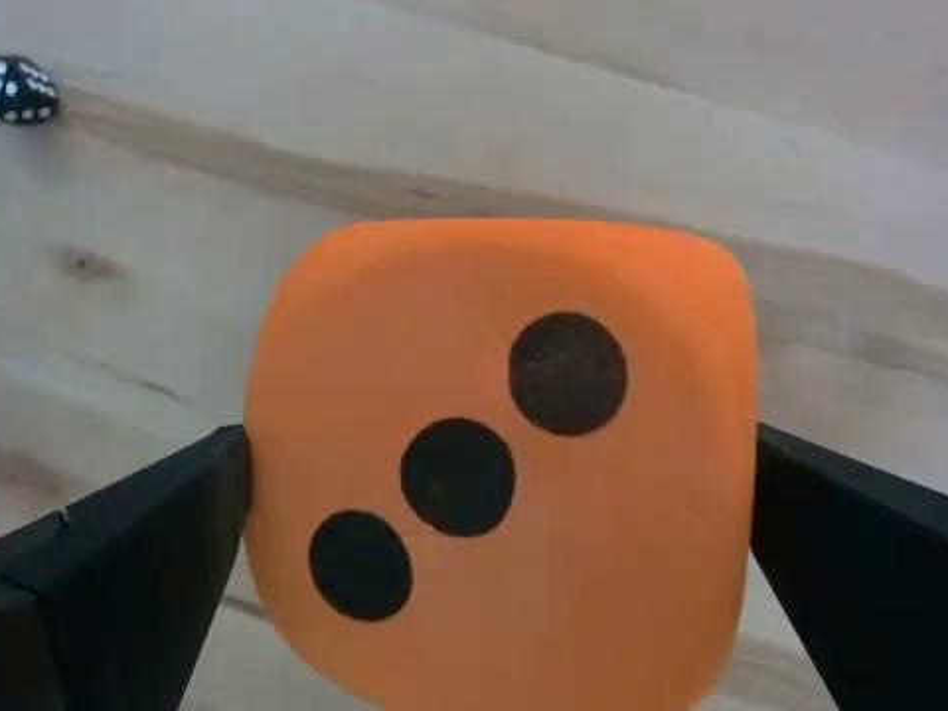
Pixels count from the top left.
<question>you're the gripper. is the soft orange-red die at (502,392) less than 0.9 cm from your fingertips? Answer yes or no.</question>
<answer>no</answer>
